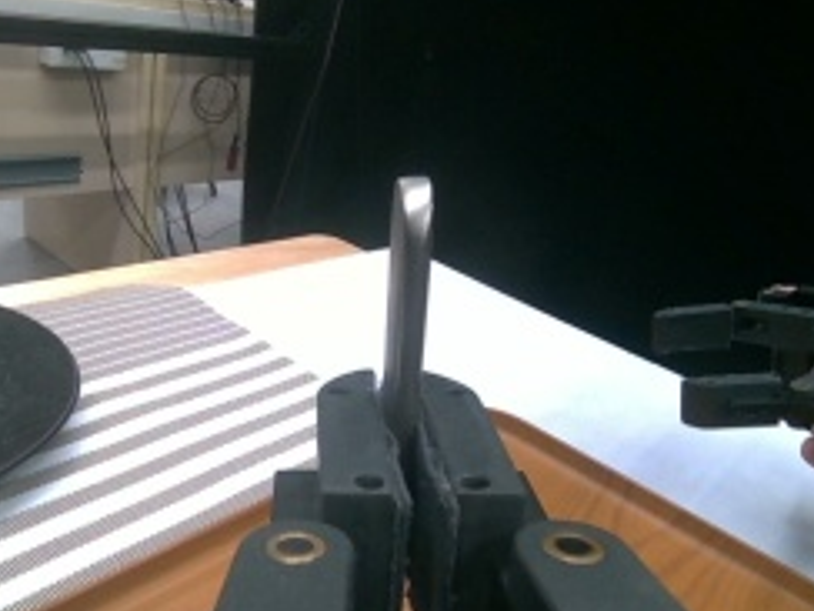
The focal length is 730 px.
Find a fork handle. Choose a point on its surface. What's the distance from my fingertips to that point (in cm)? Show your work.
Where the fingertips would meet: pixel (380, 437), depth ≈ 11.4 cm
Fork handle: pixel (408, 272), depth ≈ 8.7 cm
Ahead = object depth - fingertip depth = 8.7 - 11.4 = -2.7 cm
Right of the fingertips ≈ 0.1 cm
Down from the fingertips ≈ -2.1 cm
Total distance = √(ahead² + right² + down²) = √((-2.7)² + 0.1² + (-2.1)²) = 3.4 cm
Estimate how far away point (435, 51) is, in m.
1.509
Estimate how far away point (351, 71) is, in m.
1.500
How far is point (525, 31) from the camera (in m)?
1.333
